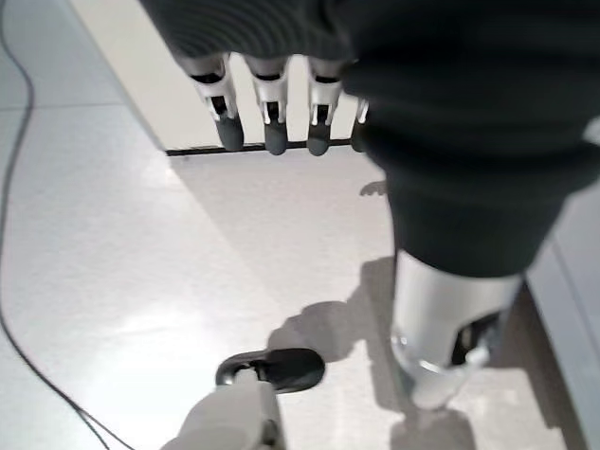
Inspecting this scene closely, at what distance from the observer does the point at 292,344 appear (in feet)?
1.68

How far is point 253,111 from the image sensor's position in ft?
1.74

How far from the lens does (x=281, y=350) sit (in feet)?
1.66

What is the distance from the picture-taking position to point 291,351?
49.8 cm

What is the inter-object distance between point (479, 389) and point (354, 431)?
23.4 centimetres

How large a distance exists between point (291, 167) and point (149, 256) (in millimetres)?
339

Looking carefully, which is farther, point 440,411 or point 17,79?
point 17,79

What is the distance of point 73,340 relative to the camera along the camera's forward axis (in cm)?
49.3

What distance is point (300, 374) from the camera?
0.47 meters

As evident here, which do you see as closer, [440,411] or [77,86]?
[440,411]

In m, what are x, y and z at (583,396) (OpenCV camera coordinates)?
(0.417, 0.253, 0.416)

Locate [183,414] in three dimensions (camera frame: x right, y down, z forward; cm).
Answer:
(-19.3, 31.4, 46.1)

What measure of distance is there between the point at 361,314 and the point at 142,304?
15.93 inches

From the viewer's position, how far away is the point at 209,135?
0.57 metres

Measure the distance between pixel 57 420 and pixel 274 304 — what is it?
39.5 centimetres

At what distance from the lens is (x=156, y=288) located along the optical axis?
53.3 cm

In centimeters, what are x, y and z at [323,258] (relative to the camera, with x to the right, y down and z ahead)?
(4.8, 6.7, 57.7)

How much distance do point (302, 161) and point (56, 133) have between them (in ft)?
1.72

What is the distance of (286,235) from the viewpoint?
590 millimetres

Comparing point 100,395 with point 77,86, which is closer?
point 100,395

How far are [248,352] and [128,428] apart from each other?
8.70 inches
